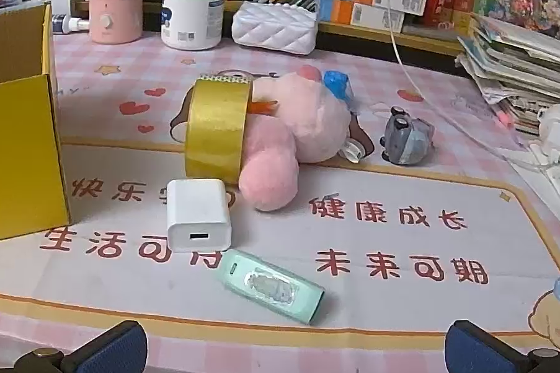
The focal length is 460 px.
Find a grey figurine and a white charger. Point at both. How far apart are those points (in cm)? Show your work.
Grey figurine: pixel (407, 138), depth ≈ 43.2 cm
White charger: pixel (199, 215), depth ≈ 31.1 cm
Gap in the image plane ≈ 18.8 cm
Depth gap = 43.2 − 31.1 = 12.1 cm
Straight-line distance = √(gap in the image plane² + depth gap²) = √(18.8² + 12.1²) = 22.4 cm
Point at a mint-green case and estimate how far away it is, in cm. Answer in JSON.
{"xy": [271, 287], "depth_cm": 27.9}
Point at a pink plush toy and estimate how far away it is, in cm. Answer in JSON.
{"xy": [292, 138], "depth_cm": 36.7}
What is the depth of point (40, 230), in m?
0.306
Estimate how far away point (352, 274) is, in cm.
32.5
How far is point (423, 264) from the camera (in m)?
0.342
